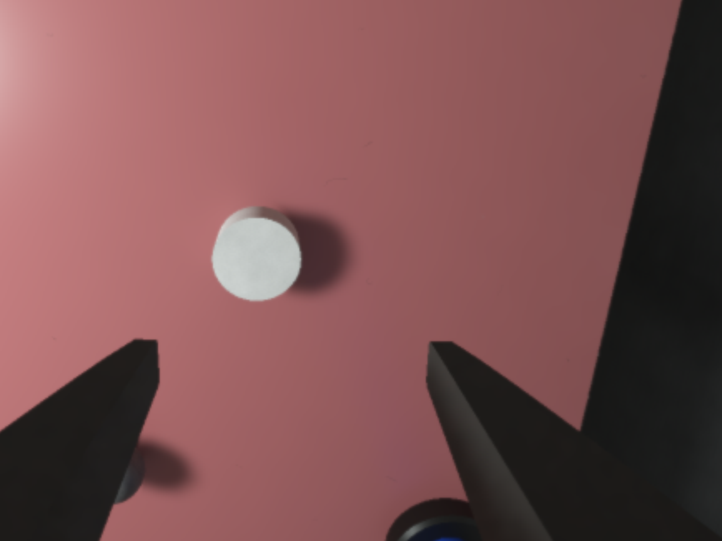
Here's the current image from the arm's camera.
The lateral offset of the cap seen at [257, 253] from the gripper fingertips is 2.4 cm to the left.
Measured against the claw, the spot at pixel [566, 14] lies right.
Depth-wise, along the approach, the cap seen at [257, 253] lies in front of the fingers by 21.1 cm.
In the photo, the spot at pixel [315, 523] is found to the right of the gripper.
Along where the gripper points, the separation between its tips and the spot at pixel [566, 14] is 23.9 cm.
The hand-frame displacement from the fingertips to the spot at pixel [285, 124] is 0.6 cm to the left, 3.2 cm up and 23.6 cm forward.
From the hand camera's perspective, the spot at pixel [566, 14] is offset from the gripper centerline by 9.9 cm up.
